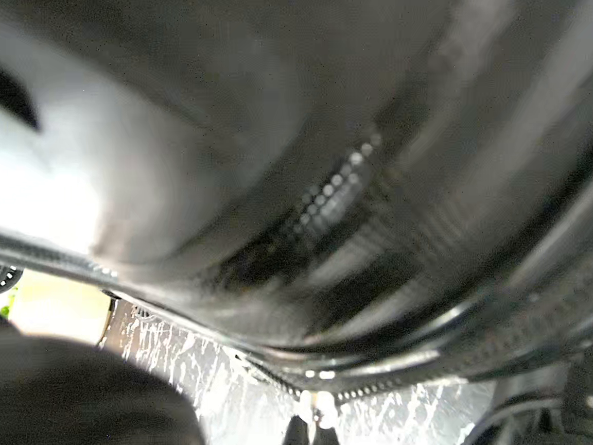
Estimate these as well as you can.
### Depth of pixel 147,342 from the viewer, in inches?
16.5 in

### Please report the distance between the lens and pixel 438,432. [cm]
14.8 cm

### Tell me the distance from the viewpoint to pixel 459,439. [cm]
14.1 cm

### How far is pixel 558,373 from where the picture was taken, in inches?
4.8 in

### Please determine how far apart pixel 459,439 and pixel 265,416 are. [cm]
13.5 cm

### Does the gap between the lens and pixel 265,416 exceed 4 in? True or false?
true

